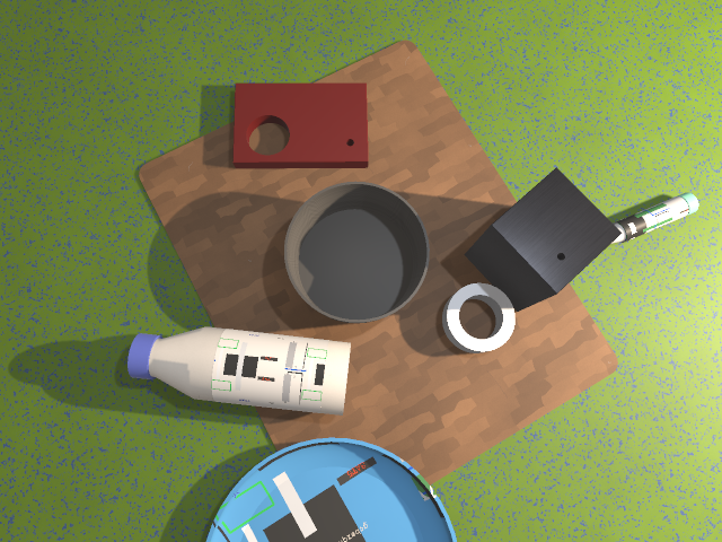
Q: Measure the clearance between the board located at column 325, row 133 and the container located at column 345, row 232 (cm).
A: 3
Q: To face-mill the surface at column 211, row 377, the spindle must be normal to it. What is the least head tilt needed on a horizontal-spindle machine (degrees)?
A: 67
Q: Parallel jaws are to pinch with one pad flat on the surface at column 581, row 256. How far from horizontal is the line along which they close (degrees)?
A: 90
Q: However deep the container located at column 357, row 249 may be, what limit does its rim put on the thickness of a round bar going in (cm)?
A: 9
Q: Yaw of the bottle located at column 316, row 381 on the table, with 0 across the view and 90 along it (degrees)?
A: 6
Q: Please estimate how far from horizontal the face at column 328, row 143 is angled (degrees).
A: 0
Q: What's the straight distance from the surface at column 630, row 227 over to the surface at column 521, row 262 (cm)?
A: 13
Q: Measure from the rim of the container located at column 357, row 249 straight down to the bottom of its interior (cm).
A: 4
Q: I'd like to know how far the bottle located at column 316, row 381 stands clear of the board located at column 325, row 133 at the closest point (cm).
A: 13
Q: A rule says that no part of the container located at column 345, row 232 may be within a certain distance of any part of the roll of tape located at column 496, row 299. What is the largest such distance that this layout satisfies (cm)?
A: 3
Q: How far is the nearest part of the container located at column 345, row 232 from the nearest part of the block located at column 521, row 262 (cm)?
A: 4
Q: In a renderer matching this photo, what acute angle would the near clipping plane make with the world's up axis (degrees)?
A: 77
